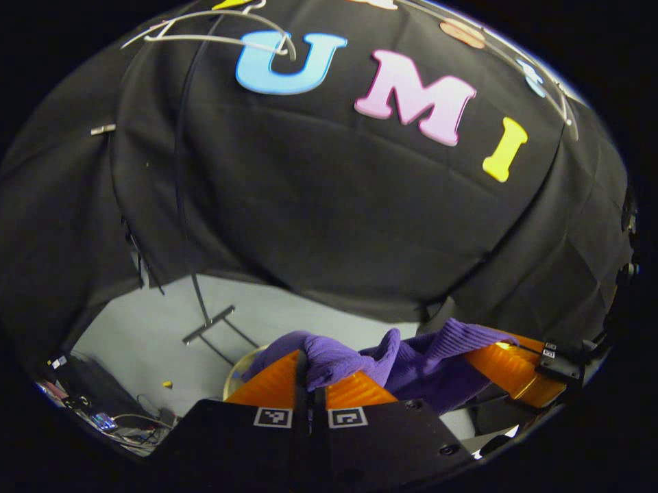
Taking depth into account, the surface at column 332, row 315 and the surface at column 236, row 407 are 0.95 m apart.
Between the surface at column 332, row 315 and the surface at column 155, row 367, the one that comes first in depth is the surface at column 155, row 367.
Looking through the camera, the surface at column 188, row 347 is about 0.64 m away.
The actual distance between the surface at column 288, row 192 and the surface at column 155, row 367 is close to 0.88 m.
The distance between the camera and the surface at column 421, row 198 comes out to 0.57 m.
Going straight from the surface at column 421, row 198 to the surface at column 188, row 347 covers 1.01 m.
